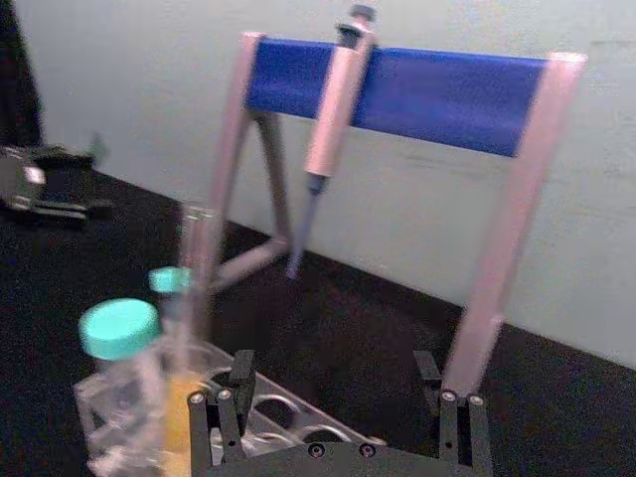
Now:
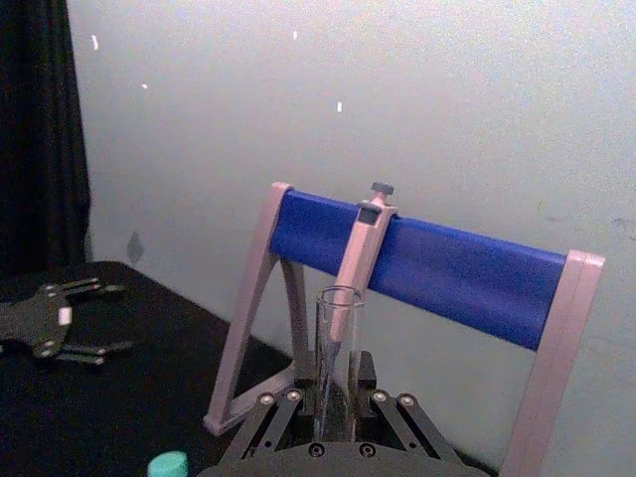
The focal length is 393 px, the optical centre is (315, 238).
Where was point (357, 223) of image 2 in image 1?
[338, 48]
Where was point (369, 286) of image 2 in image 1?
[352, 123]
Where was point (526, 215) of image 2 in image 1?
[503, 51]
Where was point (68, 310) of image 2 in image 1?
[38, 171]
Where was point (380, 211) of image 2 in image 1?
[362, 35]
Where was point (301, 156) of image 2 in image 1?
[270, 16]
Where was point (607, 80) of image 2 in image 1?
out of view
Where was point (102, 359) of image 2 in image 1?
[84, 215]
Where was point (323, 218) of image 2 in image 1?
[300, 60]
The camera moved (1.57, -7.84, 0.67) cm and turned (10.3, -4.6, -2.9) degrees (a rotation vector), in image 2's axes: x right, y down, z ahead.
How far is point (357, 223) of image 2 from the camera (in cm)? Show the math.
Match in image 1: (338, 48)
Lens distortion: small
Corrected for the turn = (338, 48) rotated by (-10.3, 4.6, 2.9) degrees = (375, 130)
Shift in y = 130 - 223 = -93 px
Pixels from centre = 130 - 238 = -108 px
Depth = (focal length · move down - pixels from centre · move ahead) / shift = (393 · (-7.84) - (-108) · 0.67) / (-93) = (-3081.12 - (-72.36)) / (-93) = -3008.76 / (-93) = 32.4 cm
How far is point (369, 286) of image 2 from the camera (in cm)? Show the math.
Match in image 1: (352, 123)
Lens distortion: small
Corrected for the turn = (352, 123) rotated by (-10.3, 4.6, 2.9) degrees = (386, 199)
Shift in y = 199 - 286 = -87 px
Pixels from centre = 199 - 238 = -39 px
Depth = (focal length · move down - pixels from centre · move ahead) / shift = (393 · (-7.84) - (-39) · 0.67) / (-87) = (-3081.12 - (-26.13)) / (-87) = -3054.99 / (-87) = 35.1 cm
